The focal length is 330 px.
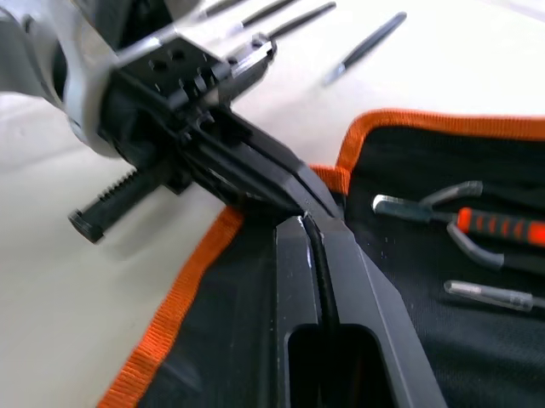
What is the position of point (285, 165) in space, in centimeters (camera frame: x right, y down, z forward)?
(0.5, -1.3, 12.6)

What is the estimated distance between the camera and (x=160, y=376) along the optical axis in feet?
0.345

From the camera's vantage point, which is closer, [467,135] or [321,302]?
[321,302]

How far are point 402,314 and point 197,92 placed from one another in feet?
0.337

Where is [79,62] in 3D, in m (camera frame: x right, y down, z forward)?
(-0.068, -0.049, 0.116)

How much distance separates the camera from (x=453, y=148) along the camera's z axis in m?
0.145

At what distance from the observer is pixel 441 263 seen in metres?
0.121

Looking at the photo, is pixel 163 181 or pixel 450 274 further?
pixel 163 181

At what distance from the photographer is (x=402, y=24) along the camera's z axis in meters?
0.246

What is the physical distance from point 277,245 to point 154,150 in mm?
79

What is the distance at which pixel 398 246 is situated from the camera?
5.03 inches

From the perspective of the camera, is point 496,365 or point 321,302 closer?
point 321,302

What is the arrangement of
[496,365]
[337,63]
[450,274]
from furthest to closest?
[337,63]
[450,274]
[496,365]

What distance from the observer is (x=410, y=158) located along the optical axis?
0.148 meters

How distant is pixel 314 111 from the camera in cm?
18.9

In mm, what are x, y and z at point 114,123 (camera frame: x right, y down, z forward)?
(-60, -29, 126)

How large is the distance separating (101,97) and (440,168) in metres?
0.140

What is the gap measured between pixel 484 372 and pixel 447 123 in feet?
0.334

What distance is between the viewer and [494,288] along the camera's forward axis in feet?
0.366

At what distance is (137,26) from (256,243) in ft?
0.338

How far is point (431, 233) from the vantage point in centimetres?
13.0

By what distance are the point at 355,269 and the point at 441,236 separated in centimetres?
7.9

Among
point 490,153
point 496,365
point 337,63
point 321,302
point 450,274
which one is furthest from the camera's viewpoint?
point 337,63
